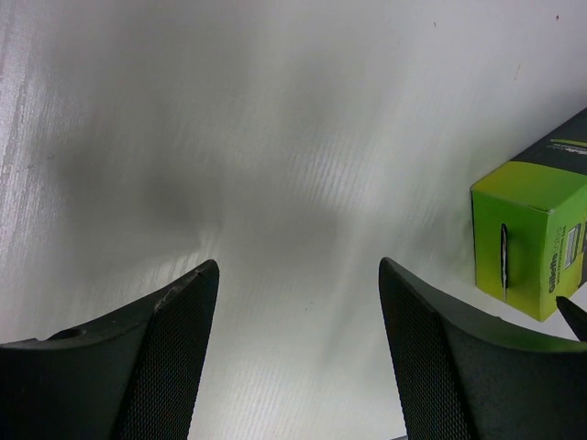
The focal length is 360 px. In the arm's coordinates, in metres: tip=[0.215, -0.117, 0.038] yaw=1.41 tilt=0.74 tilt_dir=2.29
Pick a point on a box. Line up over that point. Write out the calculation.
Box: at (530, 202)
Where the gripper would land: (261, 240)
Error right in the picture ~ 0.157 m
Error up in the picture ~ 0.007 m
Picture right, in the arm's axes = (cos(yaw), sin(yaw)) = (cos(1.41), sin(1.41)) = (0.160, 0.987)
Picture up, in the arm's axes = (-sin(yaw), cos(yaw)) = (-0.987, 0.160)
Move = error right * picture right + error up * picture up = 0.157 * (0.160, 0.987) + 0.007 * (-0.987, 0.160) = (0.018, 0.156) m
Goal = tip + move = (0.215, -0.117) + (0.018, 0.156) = (0.233, 0.039) m
Length of the move = sqrt(0.018**2 + 0.156**2) = 0.157 m
Already lined up (within 0.02 m)? 0.157 >= 0.02, so no
